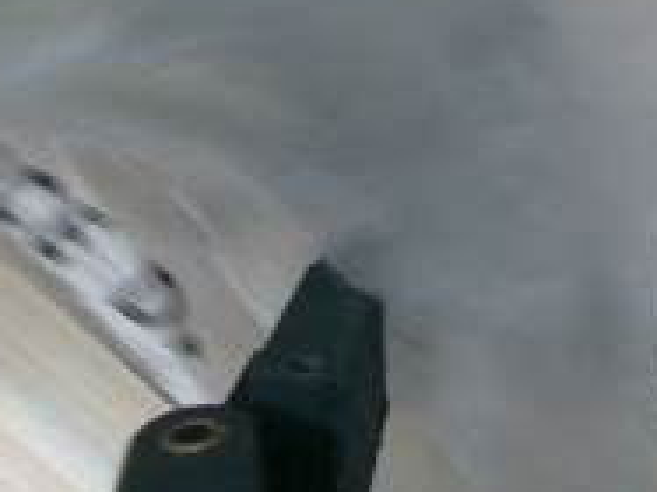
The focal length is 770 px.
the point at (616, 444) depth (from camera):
158 mm.
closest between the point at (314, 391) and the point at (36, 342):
The point at (314, 391).
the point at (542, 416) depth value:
161 mm.
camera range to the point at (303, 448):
74 mm.
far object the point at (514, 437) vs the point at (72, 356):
The point at (72, 356).
